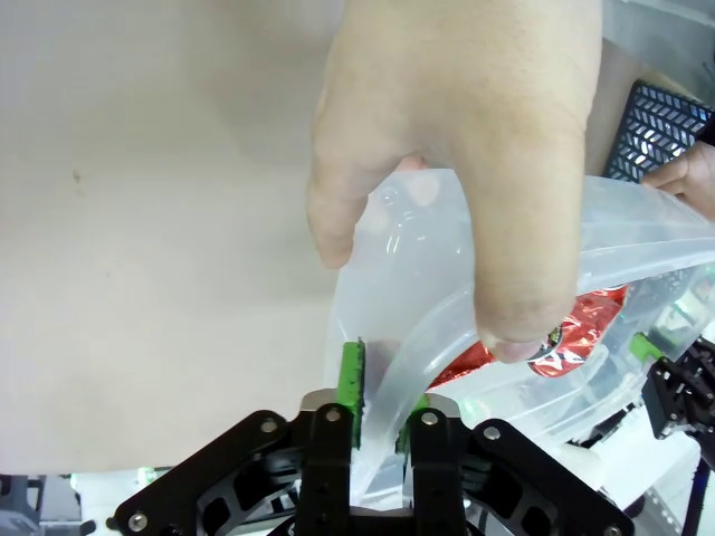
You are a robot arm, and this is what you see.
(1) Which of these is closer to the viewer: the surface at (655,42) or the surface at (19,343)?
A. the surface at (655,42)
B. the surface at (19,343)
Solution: B
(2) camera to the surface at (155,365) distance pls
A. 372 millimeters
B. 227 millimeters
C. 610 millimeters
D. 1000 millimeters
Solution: A
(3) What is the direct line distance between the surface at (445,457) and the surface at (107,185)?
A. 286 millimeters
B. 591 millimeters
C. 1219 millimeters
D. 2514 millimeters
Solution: A
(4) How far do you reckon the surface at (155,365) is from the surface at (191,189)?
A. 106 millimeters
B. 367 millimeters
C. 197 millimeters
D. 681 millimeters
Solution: C
